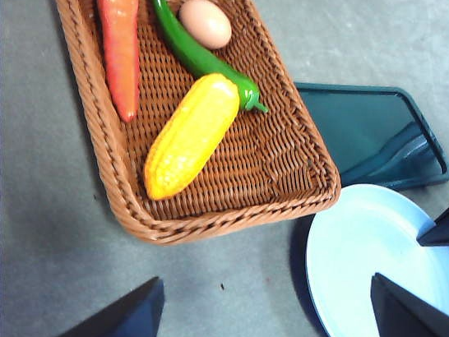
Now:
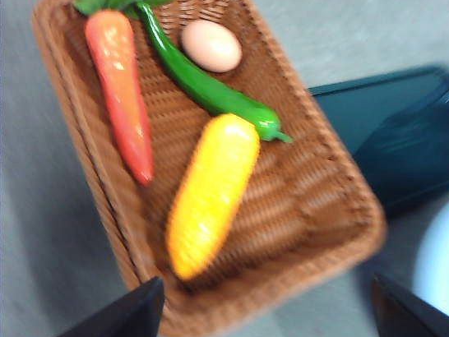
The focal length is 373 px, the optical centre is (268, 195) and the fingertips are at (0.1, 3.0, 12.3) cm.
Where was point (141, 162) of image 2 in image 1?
[128, 101]
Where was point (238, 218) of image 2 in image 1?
[211, 169]
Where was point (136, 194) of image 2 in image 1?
[119, 129]
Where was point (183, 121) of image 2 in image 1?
[171, 80]
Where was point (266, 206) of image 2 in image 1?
[237, 166]
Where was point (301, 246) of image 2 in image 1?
[262, 203]
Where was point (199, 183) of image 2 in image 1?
[183, 122]
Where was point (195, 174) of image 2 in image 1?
[181, 115]
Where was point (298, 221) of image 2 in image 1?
[263, 182]
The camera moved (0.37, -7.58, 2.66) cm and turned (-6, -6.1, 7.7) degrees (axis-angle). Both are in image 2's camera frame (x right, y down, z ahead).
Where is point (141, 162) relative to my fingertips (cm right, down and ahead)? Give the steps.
Same point in image 1: (128, 101)
Lens distortion: small
Corrected for the turn = (128, 101) rotated by (6, 6.1, -7.7) degrees = (155, 80)
Shift in y = 80 - 162 = -82 px
Pixels from centre = 80 - 195 = -115 px
Depth = (focal length * move down - pixels from centre * move ahead) / shift = (373 * (-7.58) - (-115) * 2.66) / (-82) = (-2827.34 - (-305.9)) / (-82) = -2521.44 / (-82) = 30.7 cm
Right of the camera = (x - centre x) * depth / focal length = (141 - 268) * 30.7 / 373 = -10.5 cm
Down from the camera = (y - centre y) * depth / focal length = (162 - 195) * 30.7 / 373 = -2.7 cm
Offset = (right, down, depth) - fingertips = (-10.5, -2.7, 30.7) - (0.1, 3.0, 12.3) = (-10.6, -5.7, 18.4) cm
Is that point where the fingertips would close? no
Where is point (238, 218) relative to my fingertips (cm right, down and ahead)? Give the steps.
Same point in image 1: (211, 169)
Lens distortion: small
Corrected for the turn = (211, 169) rotated by (6, 6.1, -7.7) degrees = (245, 135)
Shift in y = 135 - 218 = -83 px
Pixels from centre = 135 - 195 = -60 px
Depth = (focal length * move down - pixels from centre * move ahead) / shift = (373 * (-7.58) - (-60) * 2.66) / (-83) = (-2827.34 - (-159.6)) / (-83) = -2667.74 / (-83) = 32.1 cm
Right of the camera = (x - centre x) * depth / focal length = (238 - 268) * 32.1 / 373 = -2.6 cm
Down from the camera = (y - centre y) * depth / focal length = (218 - 195) * 32.1 / 373 = 2.0 cm
Offset = (right, down, depth) - fingertips = (-2.6, 2.0, 32.1) - (0.1, 3.0, 12.3) = (-2.7, -1.0, 19.8) cm
Is that point where the fingertips would close? no
